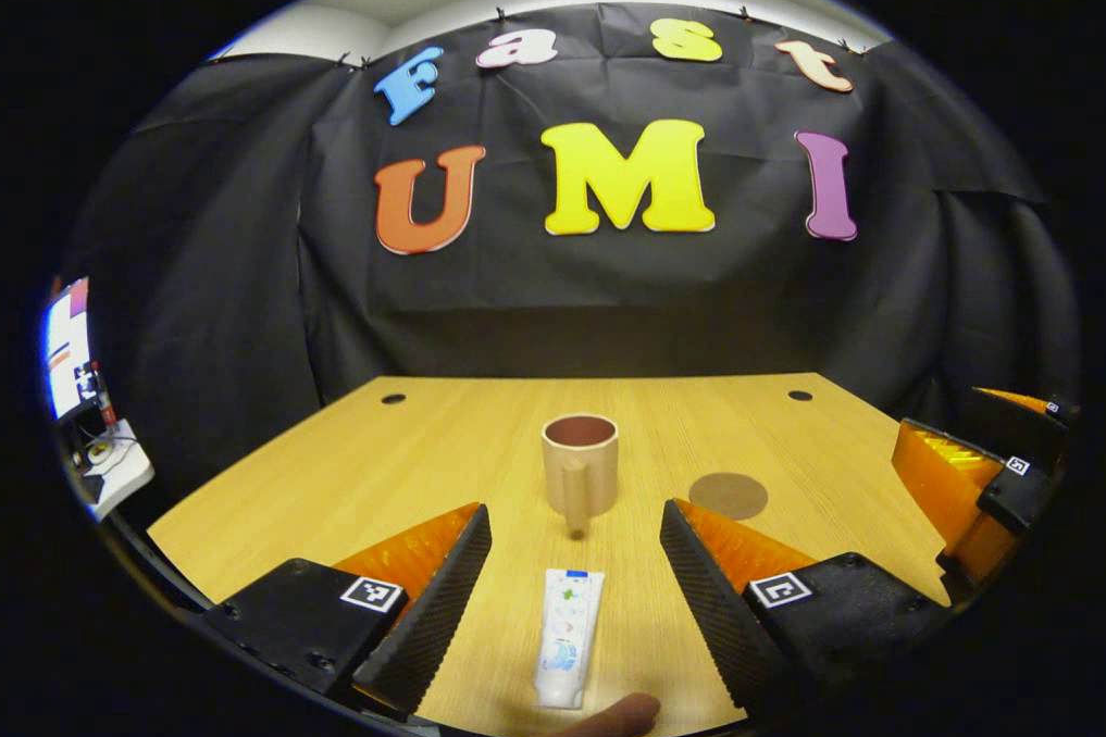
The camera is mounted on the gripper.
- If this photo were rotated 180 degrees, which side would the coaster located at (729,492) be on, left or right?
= left
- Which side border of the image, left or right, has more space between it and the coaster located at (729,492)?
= left
